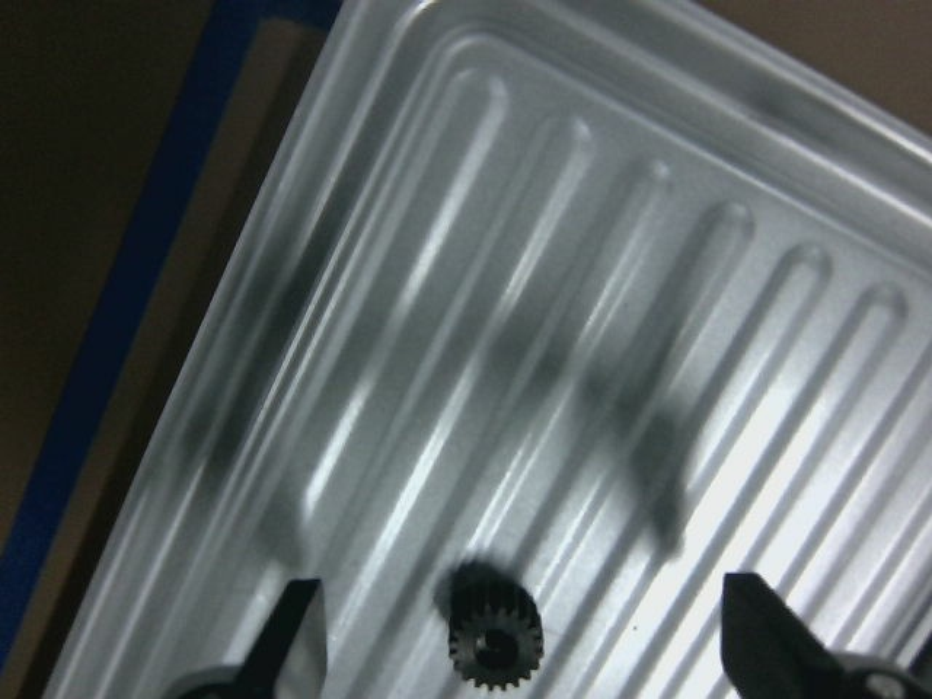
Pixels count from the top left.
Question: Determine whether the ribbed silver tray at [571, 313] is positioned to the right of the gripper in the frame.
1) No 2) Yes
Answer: 2

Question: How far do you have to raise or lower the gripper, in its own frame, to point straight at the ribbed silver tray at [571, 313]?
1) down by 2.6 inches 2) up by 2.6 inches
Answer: 2

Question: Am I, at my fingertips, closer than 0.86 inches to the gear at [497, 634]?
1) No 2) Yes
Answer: 2

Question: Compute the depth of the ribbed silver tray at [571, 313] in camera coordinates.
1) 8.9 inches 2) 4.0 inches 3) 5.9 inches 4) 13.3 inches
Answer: 3

